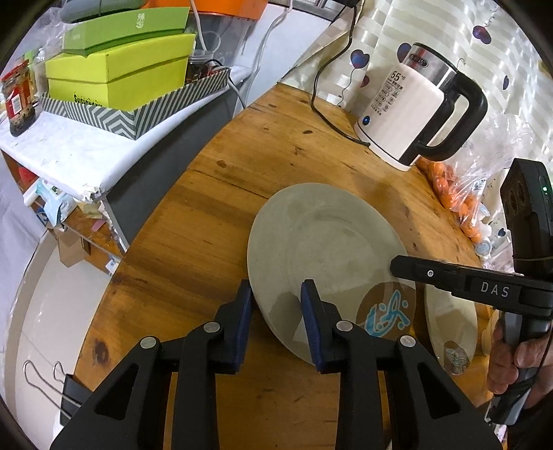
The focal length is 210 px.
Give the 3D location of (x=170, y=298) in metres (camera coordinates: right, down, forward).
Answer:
(-0.067, 0.043, 0.120)

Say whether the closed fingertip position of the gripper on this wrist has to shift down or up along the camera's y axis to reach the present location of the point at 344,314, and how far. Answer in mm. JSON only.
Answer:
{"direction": "down", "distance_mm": 25}

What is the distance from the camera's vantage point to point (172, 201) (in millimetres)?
157

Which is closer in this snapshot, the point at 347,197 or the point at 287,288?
the point at 287,288

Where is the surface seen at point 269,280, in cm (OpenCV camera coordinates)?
(-0.3, 3.0, 12.9)

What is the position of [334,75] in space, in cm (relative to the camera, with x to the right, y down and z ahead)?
(13.2, -34.3, 36.0)

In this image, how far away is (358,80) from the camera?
0.354 metres

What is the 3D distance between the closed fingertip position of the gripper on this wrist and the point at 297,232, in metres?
0.049

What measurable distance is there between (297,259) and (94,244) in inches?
18.42

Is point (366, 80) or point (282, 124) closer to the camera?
point (282, 124)

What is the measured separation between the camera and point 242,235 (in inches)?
6.34

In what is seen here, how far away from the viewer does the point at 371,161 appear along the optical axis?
1.022 feet

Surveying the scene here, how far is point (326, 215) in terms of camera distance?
17.7cm

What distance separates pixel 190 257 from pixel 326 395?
137mm

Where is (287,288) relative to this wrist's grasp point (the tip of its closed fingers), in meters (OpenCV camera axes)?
(0.008, 0.002, 0.002)

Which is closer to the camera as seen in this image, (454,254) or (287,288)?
(287,288)

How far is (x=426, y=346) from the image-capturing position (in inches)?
6.13

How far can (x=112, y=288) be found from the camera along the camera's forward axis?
10.7 centimetres

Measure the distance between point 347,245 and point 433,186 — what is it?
37.7cm

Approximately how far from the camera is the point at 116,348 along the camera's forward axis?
0.089 metres

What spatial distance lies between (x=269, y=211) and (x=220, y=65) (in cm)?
32.5

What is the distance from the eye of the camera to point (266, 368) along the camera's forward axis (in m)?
0.115

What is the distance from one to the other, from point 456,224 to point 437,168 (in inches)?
5.13

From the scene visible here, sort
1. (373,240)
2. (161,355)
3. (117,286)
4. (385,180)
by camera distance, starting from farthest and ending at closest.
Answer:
(385,180)
(373,240)
(117,286)
(161,355)

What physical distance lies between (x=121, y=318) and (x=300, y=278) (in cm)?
12.5

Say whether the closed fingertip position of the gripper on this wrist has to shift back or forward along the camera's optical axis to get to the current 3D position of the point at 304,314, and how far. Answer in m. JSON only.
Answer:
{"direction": "back", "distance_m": 0.026}

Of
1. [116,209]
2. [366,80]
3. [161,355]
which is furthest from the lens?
[366,80]
